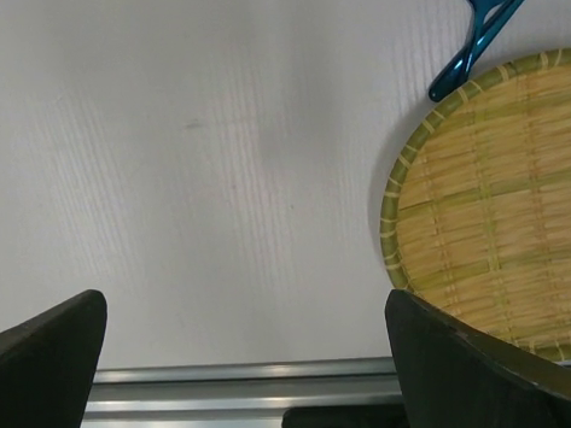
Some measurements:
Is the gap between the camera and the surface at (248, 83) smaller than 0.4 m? yes
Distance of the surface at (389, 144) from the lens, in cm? Around 28.0 cm.
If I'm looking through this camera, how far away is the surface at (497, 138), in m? Around 0.263 m.
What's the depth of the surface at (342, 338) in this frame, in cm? Around 32.4 cm.
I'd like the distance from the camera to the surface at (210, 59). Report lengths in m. 0.274 m or so.
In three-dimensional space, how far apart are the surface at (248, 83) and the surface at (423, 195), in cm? It comes to 11.9 cm.
